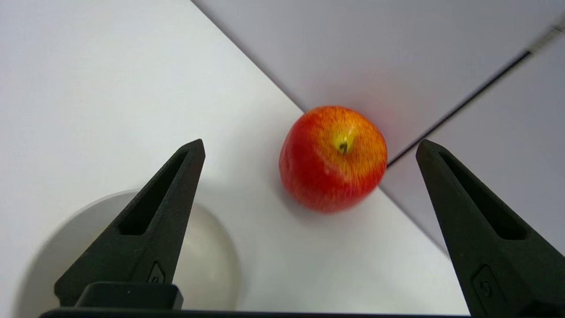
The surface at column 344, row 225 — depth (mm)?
279
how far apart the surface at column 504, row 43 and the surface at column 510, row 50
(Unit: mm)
6
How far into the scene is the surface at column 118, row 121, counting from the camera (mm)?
276
